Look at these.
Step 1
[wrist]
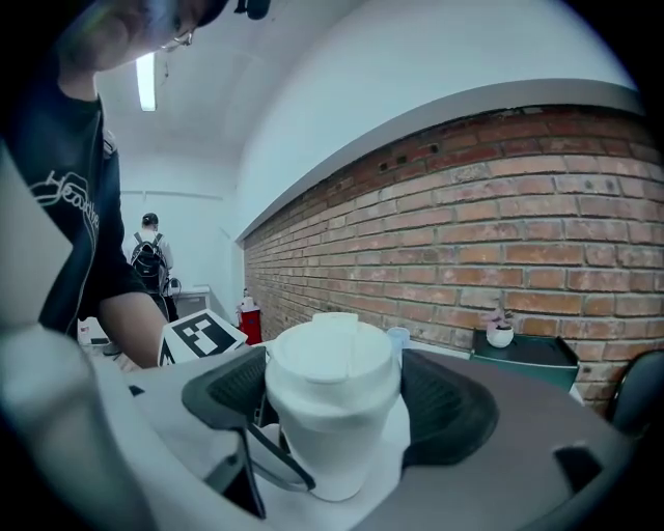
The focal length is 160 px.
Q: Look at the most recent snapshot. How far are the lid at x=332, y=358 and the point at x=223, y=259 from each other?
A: Straight line: 2576 mm.
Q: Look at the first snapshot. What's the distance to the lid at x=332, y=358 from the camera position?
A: The lid at x=332, y=358 sits about 69 mm away.
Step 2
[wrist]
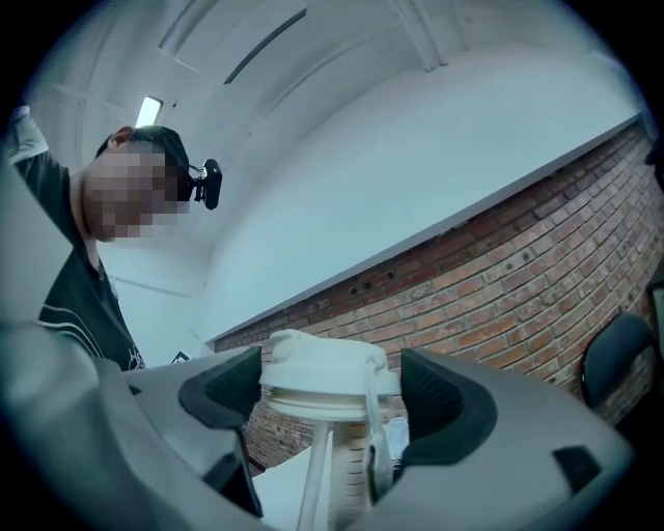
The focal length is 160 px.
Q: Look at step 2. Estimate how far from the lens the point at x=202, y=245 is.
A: About 2345 mm from the camera.
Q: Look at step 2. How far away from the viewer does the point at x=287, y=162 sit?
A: Approximately 1368 mm.
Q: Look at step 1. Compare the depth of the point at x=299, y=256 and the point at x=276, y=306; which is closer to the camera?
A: The point at x=299, y=256 sits closer.
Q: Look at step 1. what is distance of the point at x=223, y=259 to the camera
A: The depth is 2063 mm.
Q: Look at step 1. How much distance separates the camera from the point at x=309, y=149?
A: 620 mm from the camera.
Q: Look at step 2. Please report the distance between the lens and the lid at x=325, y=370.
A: Estimated at 64 mm.
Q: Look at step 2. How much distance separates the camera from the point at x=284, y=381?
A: The point at x=284, y=381 sits about 64 mm away.
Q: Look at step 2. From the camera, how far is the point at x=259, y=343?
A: I'd say 1088 mm.
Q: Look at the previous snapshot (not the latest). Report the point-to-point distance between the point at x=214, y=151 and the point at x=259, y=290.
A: That's roughly 2432 mm.
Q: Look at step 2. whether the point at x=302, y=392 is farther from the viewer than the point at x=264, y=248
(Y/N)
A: N
